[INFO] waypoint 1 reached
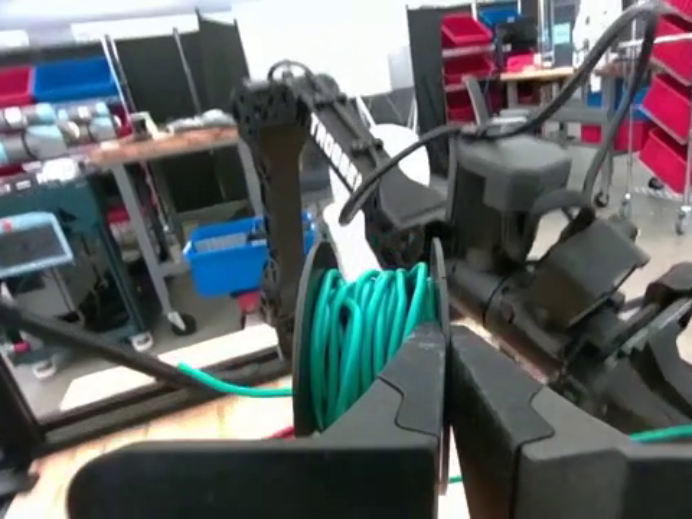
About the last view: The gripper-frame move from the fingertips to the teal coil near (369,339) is 1.8 centimetres to the left, 0.2 centimetres up and 0.2 centimetres back.
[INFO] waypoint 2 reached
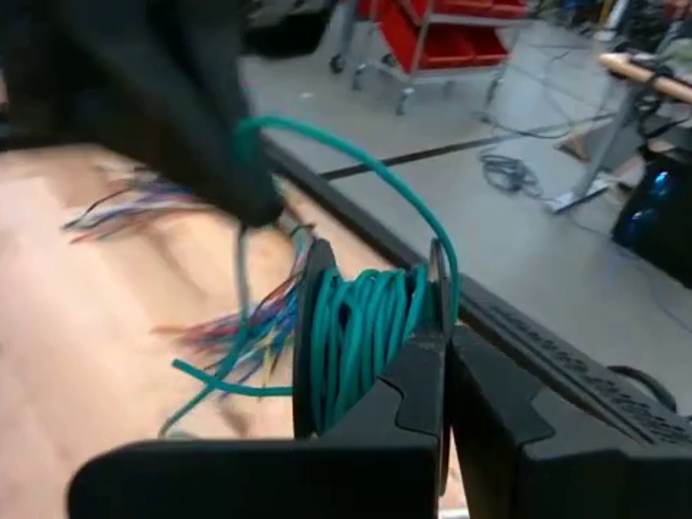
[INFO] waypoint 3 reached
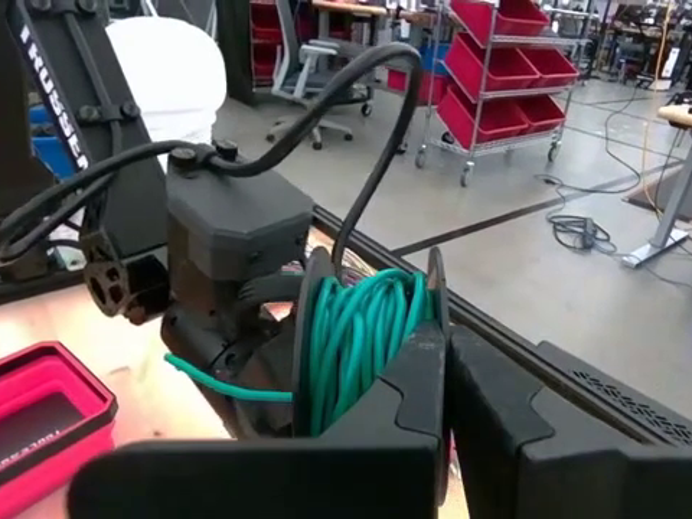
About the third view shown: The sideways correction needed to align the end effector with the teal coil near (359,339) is 2.0 centimetres to the left.
